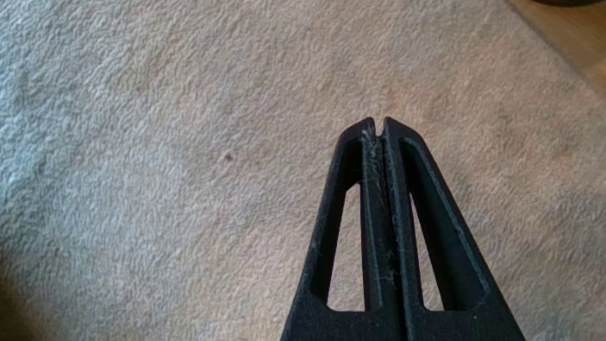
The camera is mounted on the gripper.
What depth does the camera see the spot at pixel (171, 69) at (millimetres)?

It's about 624 millimetres away.

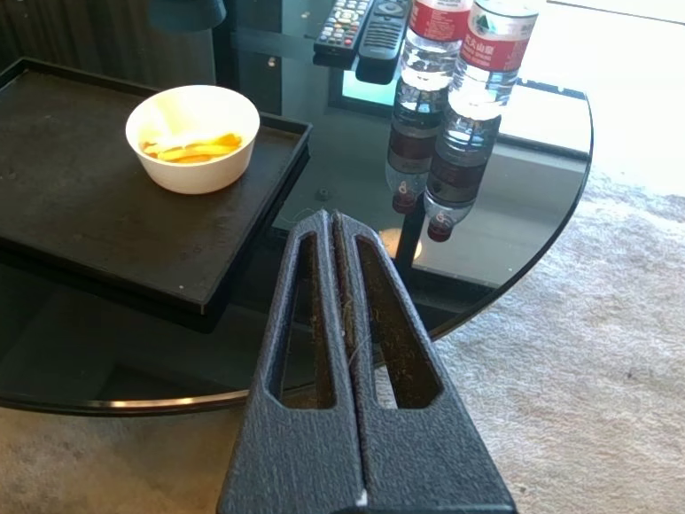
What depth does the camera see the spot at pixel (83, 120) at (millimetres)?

It's about 562 millimetres away.

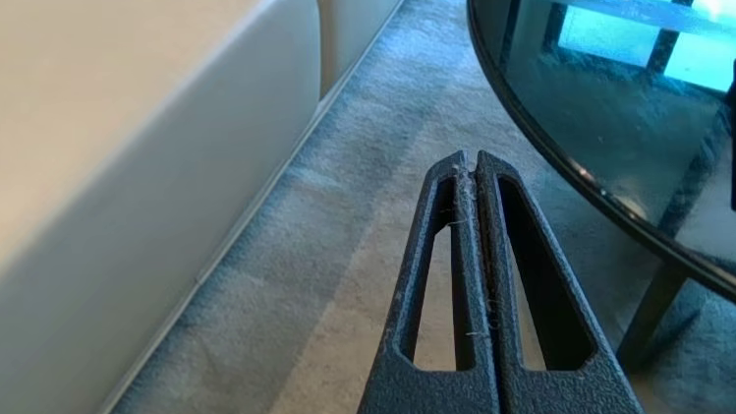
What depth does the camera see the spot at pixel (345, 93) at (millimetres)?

It's about 1338 millimetres away.

